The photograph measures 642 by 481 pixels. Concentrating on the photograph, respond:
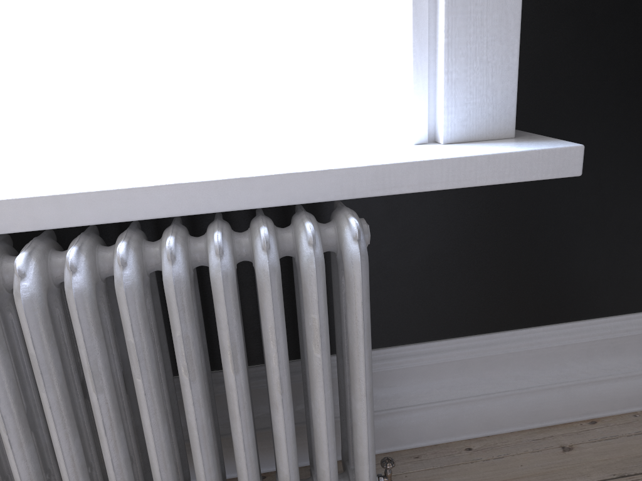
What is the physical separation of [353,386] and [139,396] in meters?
0.43

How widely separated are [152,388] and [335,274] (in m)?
0.46

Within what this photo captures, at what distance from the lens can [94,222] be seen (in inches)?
41.3

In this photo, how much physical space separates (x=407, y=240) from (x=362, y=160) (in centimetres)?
41

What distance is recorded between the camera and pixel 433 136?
1314 mm

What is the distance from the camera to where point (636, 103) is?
4.83ft

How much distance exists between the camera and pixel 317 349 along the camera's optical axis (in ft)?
3.64

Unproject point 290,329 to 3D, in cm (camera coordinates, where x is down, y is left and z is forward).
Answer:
(21, 8, 152)

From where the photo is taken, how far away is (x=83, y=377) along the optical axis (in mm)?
1244

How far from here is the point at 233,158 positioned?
127cm

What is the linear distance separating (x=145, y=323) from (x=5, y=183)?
0.43 meters

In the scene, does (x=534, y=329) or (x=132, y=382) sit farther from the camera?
(x=534, y=329)

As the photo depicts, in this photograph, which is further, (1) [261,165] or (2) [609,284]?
(2) [609,284]

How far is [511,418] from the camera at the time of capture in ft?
5.52

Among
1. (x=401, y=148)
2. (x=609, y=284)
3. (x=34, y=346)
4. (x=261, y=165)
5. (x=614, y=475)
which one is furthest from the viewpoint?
(x=609, y=284)

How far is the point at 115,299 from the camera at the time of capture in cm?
121

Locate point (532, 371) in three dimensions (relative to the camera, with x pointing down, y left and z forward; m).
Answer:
(0.36, -0.63, 1.67)

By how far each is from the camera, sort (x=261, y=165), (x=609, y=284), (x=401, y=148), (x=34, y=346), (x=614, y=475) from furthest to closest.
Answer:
(x=609, y=284), (x=614, y=475), (x=401, y=148), (x=261, y=165), (x=34, y=346)

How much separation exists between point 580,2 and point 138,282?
1228mm

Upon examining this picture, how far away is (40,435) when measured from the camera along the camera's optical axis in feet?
3.90

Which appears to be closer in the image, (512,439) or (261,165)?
(261,165)

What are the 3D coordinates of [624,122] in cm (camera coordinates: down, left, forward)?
(-34, -81, 148)

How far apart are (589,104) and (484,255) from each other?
475mm
